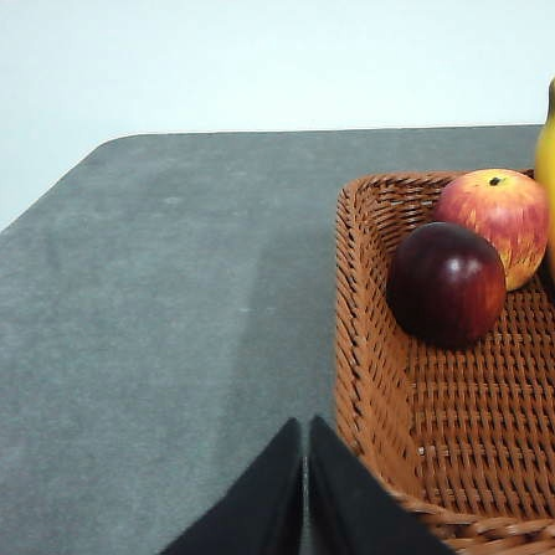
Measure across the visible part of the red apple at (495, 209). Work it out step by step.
Actual size ≈ 7.0 cm
Endpoints: (461, 175), (543, 258)
Size in pixels = √((543 − 461)² + (258 − 175)²) = 117 px
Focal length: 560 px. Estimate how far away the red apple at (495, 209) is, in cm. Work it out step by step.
Depth = focal length × actual size / size in pixels = 560 × 7.0 / 117 = 33.5 cm
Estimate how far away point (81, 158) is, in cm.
71.9
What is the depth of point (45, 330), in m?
0.353
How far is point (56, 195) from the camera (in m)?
0.550
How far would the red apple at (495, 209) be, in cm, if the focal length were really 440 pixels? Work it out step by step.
Depth = focal length × actual size / size in pixels = 440 × 7.0 / 117 = 26.3 cm
